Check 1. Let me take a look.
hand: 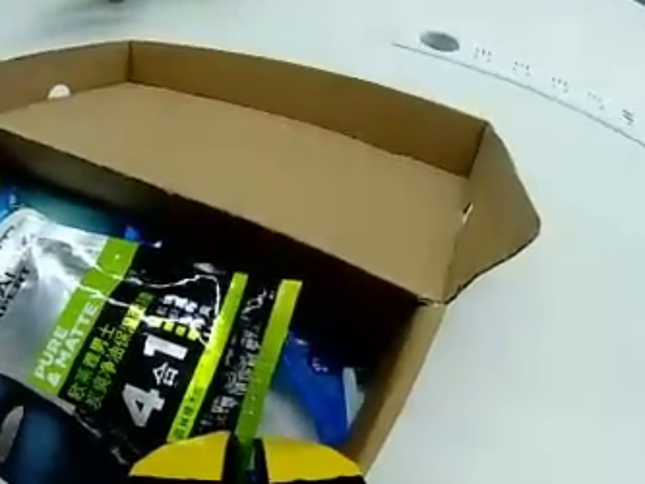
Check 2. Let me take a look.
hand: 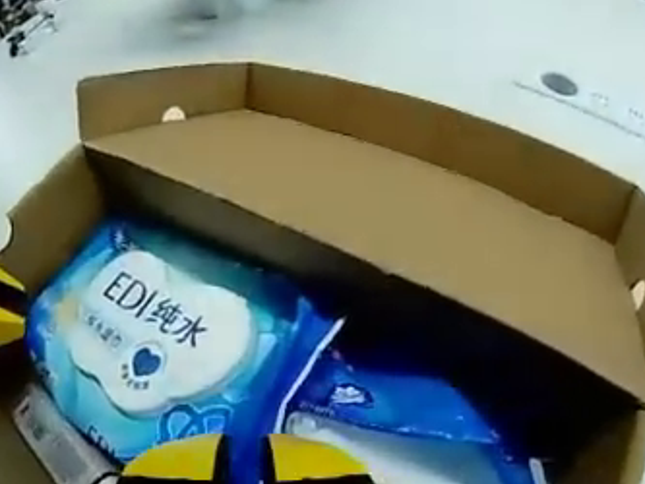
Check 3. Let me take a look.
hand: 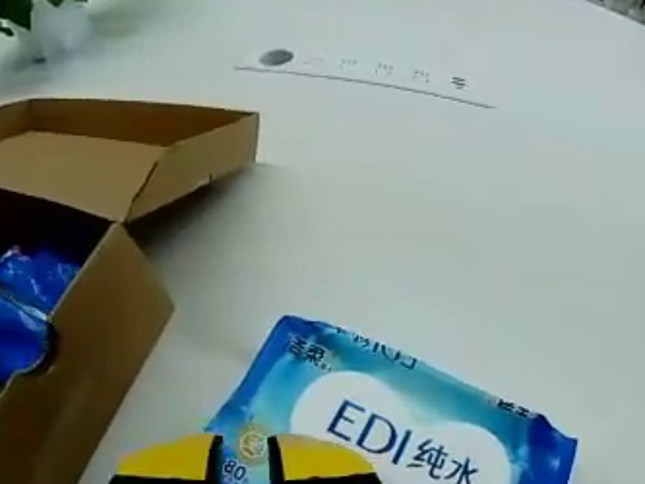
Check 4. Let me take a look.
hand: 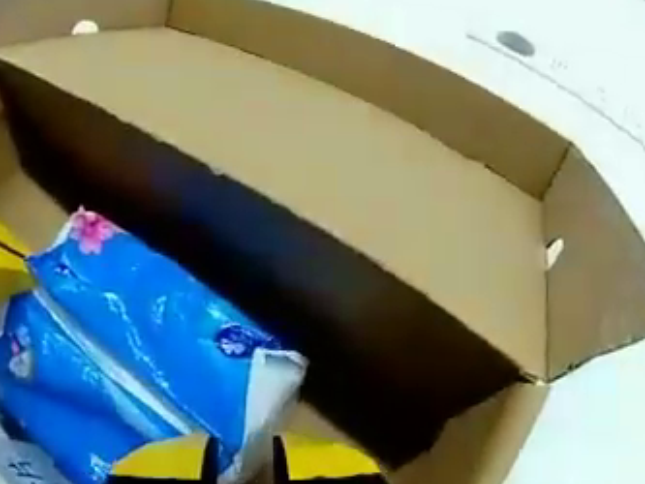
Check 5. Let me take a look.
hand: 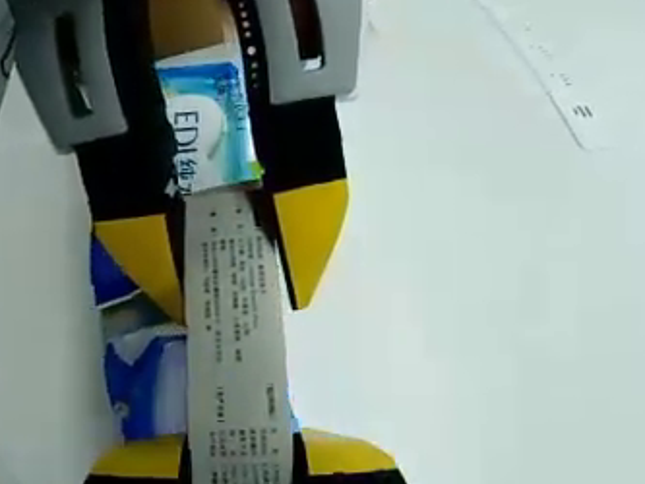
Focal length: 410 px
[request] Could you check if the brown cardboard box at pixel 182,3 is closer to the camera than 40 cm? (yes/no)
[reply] Yes.
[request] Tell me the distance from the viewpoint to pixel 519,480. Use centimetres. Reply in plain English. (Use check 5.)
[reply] About 21.2 cm from the camera.
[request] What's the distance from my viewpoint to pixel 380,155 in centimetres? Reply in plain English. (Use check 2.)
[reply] Close to 25.0 cm.
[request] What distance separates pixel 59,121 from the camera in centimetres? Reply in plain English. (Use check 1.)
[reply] Roughly 20.1 cm from the viewpoint.
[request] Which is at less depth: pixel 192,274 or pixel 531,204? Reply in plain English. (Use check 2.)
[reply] That's pixel 192,274.
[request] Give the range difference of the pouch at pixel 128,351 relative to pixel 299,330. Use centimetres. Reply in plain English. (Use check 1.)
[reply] Looks like -2.2 cm.
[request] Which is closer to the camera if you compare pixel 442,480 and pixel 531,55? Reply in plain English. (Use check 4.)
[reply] Closer: pixel 442,480
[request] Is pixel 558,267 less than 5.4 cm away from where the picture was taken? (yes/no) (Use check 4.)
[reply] No.
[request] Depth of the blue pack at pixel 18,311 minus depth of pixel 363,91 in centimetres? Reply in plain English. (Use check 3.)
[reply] Estimated -19.0 cm.
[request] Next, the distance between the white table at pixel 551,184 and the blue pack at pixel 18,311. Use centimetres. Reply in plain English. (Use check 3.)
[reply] Looks like 41.3 cm.
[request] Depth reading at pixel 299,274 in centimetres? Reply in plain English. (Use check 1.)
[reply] 14.2 cm from the camera.
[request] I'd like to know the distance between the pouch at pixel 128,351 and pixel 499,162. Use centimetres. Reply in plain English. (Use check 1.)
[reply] About 17.4 cm apart.
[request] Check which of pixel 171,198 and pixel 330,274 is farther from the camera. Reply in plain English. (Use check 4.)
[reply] The more distant is pixel 171,198.
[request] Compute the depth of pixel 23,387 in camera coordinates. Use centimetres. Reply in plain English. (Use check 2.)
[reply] About 17.1 cm from the camera.
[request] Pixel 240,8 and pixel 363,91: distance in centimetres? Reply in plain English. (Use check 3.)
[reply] It comes to 33.8 cm.
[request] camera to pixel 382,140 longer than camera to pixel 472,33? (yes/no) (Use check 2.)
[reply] No.
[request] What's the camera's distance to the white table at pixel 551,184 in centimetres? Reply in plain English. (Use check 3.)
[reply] Somewhere near 30.8 cm.
